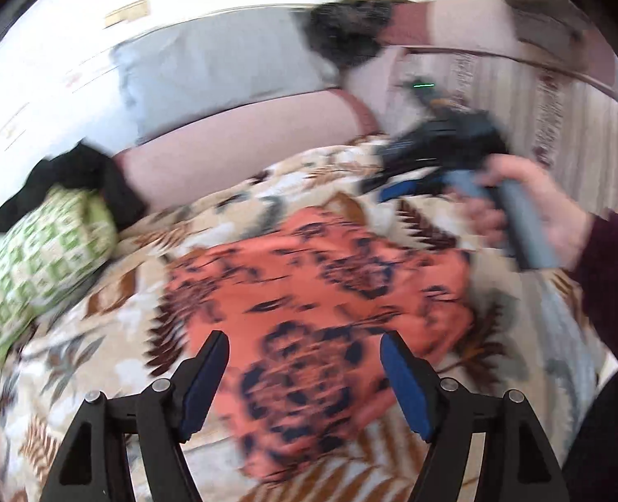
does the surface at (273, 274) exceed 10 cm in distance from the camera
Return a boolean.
true
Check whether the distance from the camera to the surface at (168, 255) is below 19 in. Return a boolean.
true
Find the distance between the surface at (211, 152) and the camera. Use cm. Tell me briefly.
The range from the camera to the surface at (211, 152) is 53.5 cm.
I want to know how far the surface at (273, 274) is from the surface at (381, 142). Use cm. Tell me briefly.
As the crow flies, the surface at (273, 274) to the surface at (381, 142) is 58.8 cm.
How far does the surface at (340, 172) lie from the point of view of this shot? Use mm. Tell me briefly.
Along the camera's viewing axis, the surface at (340, 172) is 535 mm out.
